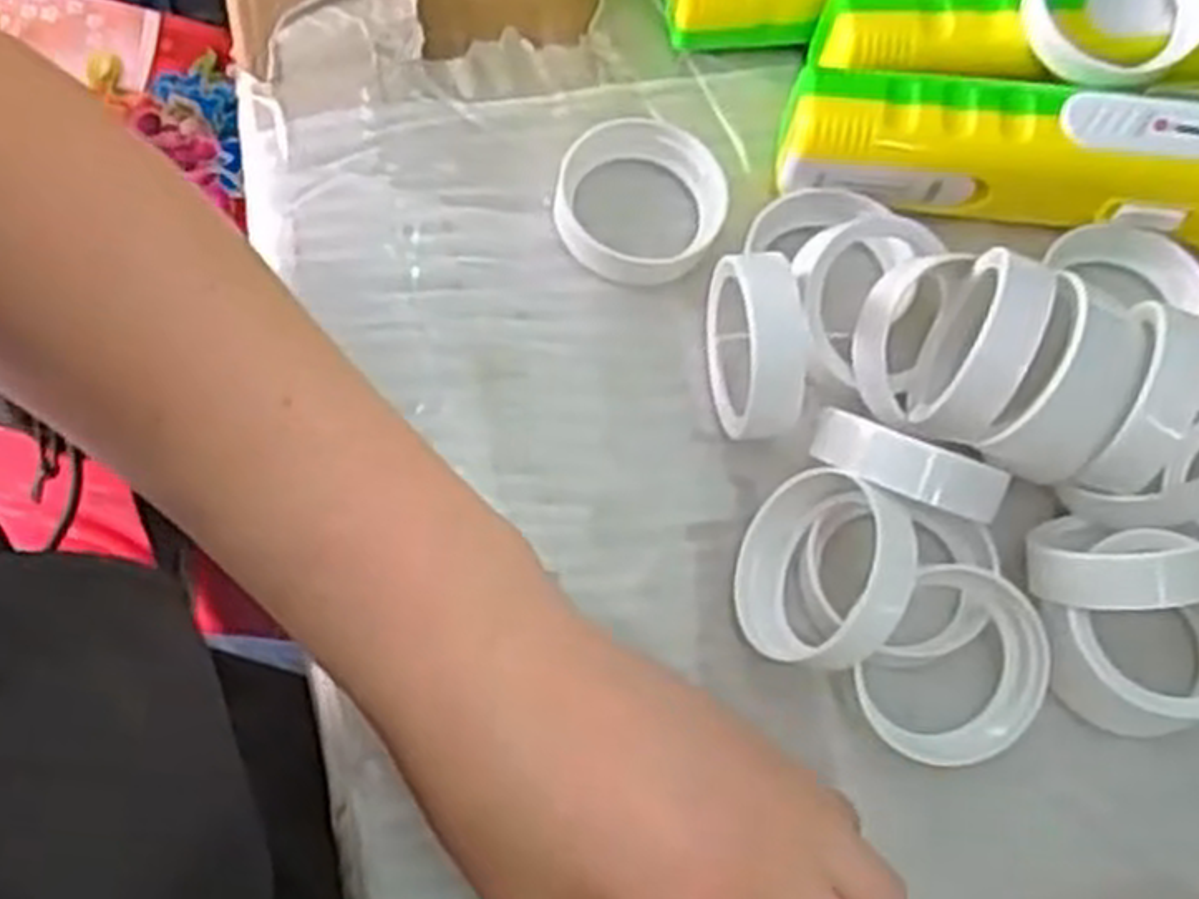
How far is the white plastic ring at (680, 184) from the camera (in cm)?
41.5
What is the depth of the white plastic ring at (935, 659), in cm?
35.2
